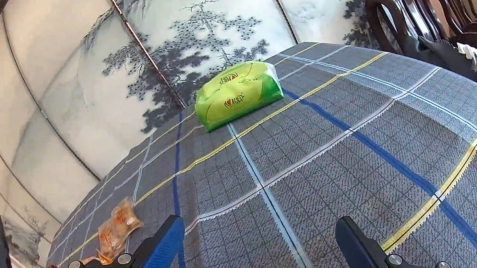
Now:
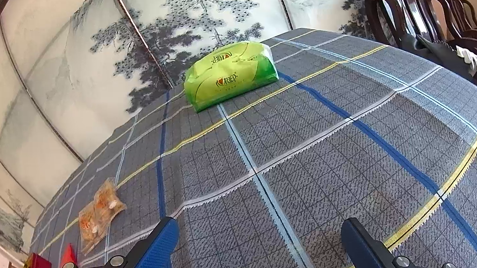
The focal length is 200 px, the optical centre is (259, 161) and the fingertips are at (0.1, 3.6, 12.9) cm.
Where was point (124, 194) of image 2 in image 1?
[141, 210]
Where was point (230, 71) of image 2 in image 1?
[237, 91]
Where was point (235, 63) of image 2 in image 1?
[241, 84]
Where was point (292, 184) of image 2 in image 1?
[295, 196]
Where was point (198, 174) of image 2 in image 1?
[211, 190]
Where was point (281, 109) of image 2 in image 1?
[286, 126]
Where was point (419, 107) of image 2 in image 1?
[417, 111]
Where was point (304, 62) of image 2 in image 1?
[307, 77]
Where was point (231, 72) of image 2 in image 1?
[238, 92]
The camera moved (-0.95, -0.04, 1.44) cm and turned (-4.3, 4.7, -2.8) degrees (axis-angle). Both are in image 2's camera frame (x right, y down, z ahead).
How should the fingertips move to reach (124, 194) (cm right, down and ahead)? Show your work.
Match in image 1: (141, 210)
Lens distortion: too large to triangulate
Depth by eye ≈ 23.1 cm
Right of the camera ≈ -18.9 cm
Down from the camera ≈ 4.6 cm
From the fingertips = (right, down, depth) - fingertips = (-18.9, 4.6, 23.1) - (0.1, 3.6, 12.9) = (-19.0, 1.0, 10.2) cm
Would the fingertips close on that exact spot? no
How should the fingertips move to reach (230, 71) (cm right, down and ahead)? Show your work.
Match in image 1: (237, 91)
Lens distortion: small
Corrected for the turn = (237, 91) rotated by (4.3, -4.7, 2.8) degrees = (223, 71)
Disparity in x = 223 - 230 = -7 px, too small to triangulate
Depth by eye ≈ 25.7 cm
Right of the camera ≈ -4.0 cm
Down from the camera ≈ -12.6 cm
From the fingertips = (right, down, depth) - fingertips = (-4.0, -12.6, 25.7) - (0.1, 3.6, 12.9) = (-4.1, -16.2, 12.8) cm
Would the fingertips close on that exact spot? no
